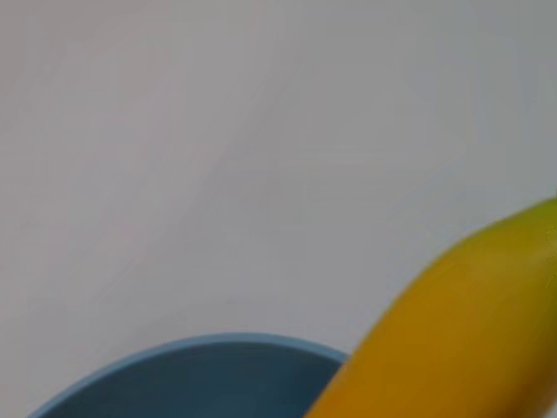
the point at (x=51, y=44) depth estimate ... 0.517 m.
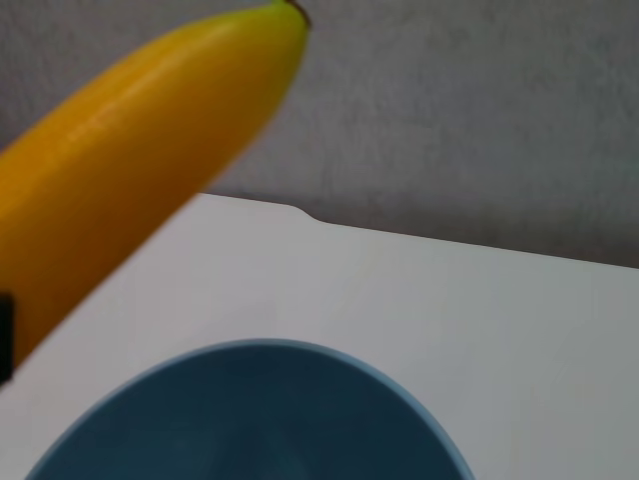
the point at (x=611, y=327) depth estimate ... 0.439 m.
